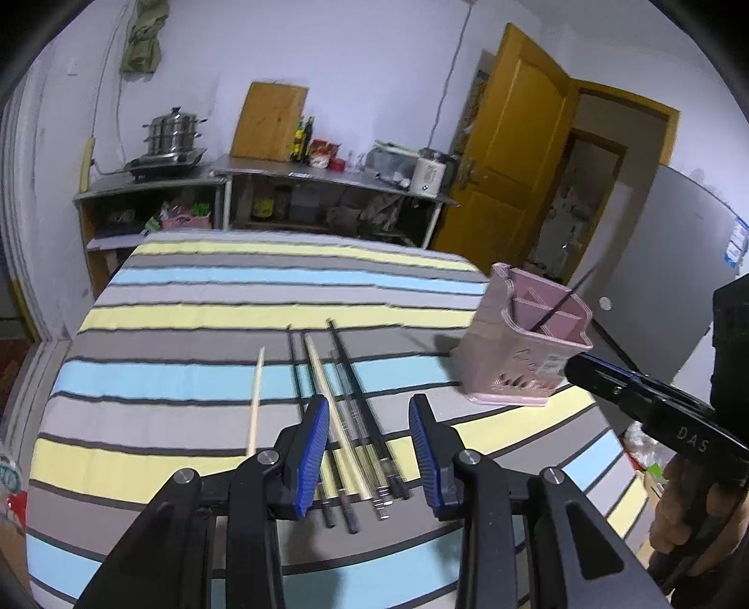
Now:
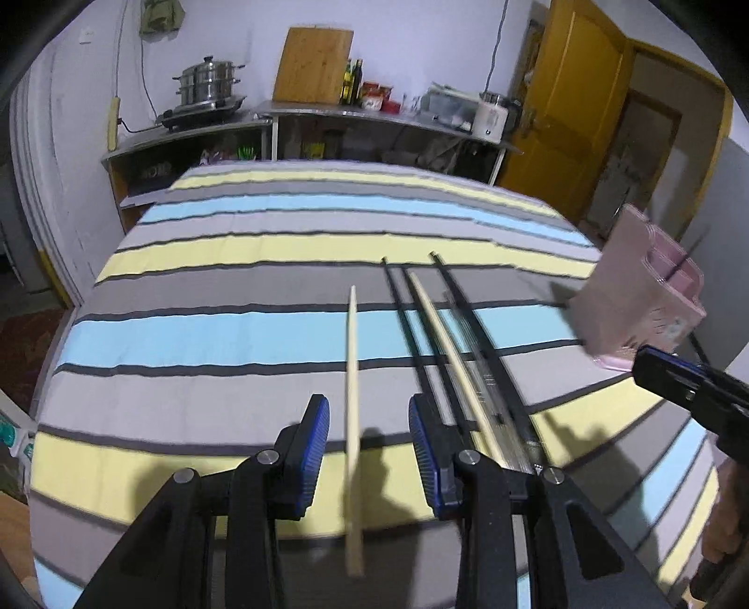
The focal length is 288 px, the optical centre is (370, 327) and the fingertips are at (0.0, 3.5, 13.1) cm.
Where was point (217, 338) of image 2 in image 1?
[170, 381]
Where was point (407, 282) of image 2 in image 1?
[303, 343]
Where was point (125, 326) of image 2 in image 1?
[106, 368]
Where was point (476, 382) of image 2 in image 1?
[343, 417]
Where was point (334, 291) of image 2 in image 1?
[250, 351]
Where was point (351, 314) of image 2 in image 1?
[258, 368]
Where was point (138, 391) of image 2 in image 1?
[117, 414]
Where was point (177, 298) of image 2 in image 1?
[141, 350]
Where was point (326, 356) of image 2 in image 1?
[239, 396]
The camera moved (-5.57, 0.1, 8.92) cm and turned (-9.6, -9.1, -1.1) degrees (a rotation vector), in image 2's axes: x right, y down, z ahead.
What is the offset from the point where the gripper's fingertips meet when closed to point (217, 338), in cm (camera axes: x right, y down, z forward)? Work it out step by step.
Same point in image 1: (170, 381)
Lens distortion: too large to triangulate
Estimated depth ≈ 17.4 cm
Right of the camera ≈ -10.3 cm
Down from the camera ≈ 0.8 cm
From the fingertips = (right, down, depth) − fingertips = (-10.3, 0.8, 17.4) − (0.0, 3.5, 13.1) = (-10.3, -2.7, 4.3) cm
Between the fingers? no
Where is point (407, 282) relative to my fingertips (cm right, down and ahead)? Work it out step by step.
Same point in image 1: (303, 343)
Lens distortion: small
With the camera's turn undone = (303, 343) rotated by (9.6, 9.1, 1.1) degrees = (350, 294)
Shift in x = 350 − 407 = -57 px
Pixels from centre = 350 − 370 = -20 px
Depth = (focal length × move right − pixels from centre × move ahead) ÷ shift = (288 × (-5.57) − (-20) × 8.92) ÷ (-57) = (-1604.16 − (-178.4)) ÷ (-57) = -1425.76 ÷ (-57) = 25.0 cm
Right of the camera = (x − centre x) × depth ÷ focal length = (407 − 370) × 25.0 ÷ 288 = 3.2 cm
Down from the camera = (y − centre y) × depth ÷ focal length = (282 − 327) × 25.0 ÷ 288 = -3.9 cm
From the fingertips = (right, down, depth) − fingertips = (3.2, -3.9, 25.0) − (0.0, 3.5, 13.1) = (3.2, -7.4, 11.9) cm
Between the fingers? no
